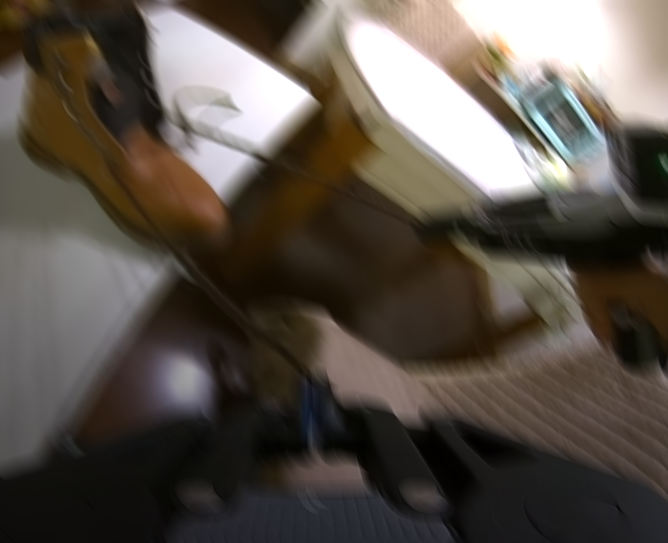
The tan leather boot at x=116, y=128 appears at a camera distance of 11 inches.
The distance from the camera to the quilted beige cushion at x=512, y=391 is 29 inches.
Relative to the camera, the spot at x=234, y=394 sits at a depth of 39 inches.
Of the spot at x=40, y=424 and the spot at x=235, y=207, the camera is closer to the spot at x=40, y=424.
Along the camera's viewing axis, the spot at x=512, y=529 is 2 inches out.
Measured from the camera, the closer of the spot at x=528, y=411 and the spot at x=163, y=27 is the spot at x=163, y=27.
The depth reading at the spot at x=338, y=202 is 67 inches.
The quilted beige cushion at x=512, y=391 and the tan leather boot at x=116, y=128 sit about 32 inches from each other.
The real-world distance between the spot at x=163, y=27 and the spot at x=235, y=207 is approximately 32 inches.
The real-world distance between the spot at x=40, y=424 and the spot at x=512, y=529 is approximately 13 inches.
